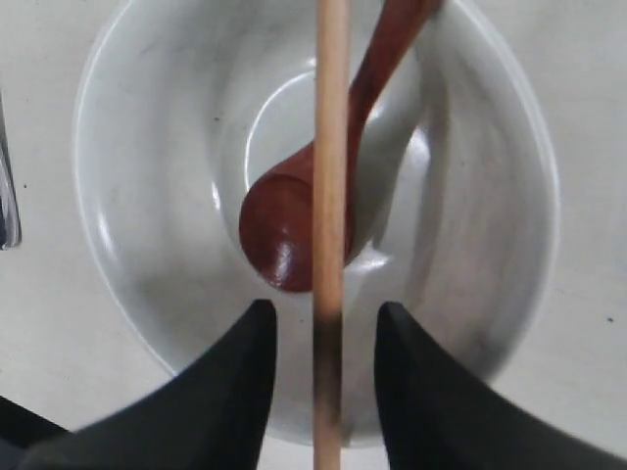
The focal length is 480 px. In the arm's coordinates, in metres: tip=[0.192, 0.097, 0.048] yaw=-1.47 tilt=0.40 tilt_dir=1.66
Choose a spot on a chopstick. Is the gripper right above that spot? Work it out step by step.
Chopstick: at (331, 147)
Going straight down, the gripper lands at: (375, 265)
Offset right in the picture ≈ 0.003 m
Offset up in the picture ≈ 0.053 m
Picture right, in the arm's axes = (cos(yaw), sin(yaw)) = (cos(-1.47), sin(-1.47)) = (0.101, -0.995)
Picture up, in the arm's axes = (-sin(yaw), cos(yaw)) = (0.995, 0.101)
Move = offset right × picture right + offset up × picture up = 0.003 × (0.101, -0.995) + 0.053 × (0.995, 0.101) = (0.053, 0.002) m
Goal = tip + move = (0.192, 0.097) + (0.053, 0.002) = (0.245, 0.099) m
Distance to move = √(0.053² + 0.002²) = 0.053 m
Lined up (within 0.02 m)? 0.053 ≥ 0.02, so no
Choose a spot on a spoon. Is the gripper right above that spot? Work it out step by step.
Spoon: at (284, 230)
Going straight down, the gripper lands at: (375, 265)
Offset right in the picture ≈ -0.025 m
Offset up in the picture ≈ 0.016 m
Picture right, in the arm's axes = (cos(yaw), sin(yaw)) = (cos(-1.47), sin(-1.47)) = (0.101, -0.995)
Picture up, in the arm's axes = (-sin(yaw), cos(yaw)) = (0.995, 0.101)
Move = offset right × picture right + offset up × picture up = -0.025 × (0.101, -0.995) + 0.016 × (0.995, 0.101) = (0.013, 0.026) m
Goal = tip + move = (0.192, 0.097) + (0.013, 0.026) = (0.205, 0.123) m
Distance to move = √(0.013² + 0.026²) = 0.029 m
Lined up (within 0.02 m)? 0.029 ≥ 0.02, so no
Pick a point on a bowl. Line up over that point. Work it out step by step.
Bowl: at (147, 196)
Going straight down, the gripper lands at: (375, 265)
Offset right in the picture ≈ -0.069 m
Offset up in the picture ≈ 0.023 m
Picture right, in the arm's axes = (cos(yaw), sin(yaw)) = (cos(-1.47), sin(-1.47)) = (0.101, -0.995)
Picture up, in the arm's axes = (-sin(yaw), cos(yaw)) = (0.995, 0.101)
Move = offset right × picture right + offset up × picture up = -0.069 × (0.101, -0.995) + 0.023 × (0.995, 0.101) = (0.016, 0.071) m
Goal = tip + move = (0.192, 0.097) + (0.016, 0.071) = (0.208, 0.168) m
Distance to move = √(0.016² + 0.071²) = 0.073 m
Lined up to begin with (within 0.02 m)? 0.073 ≥ 0.02, so no
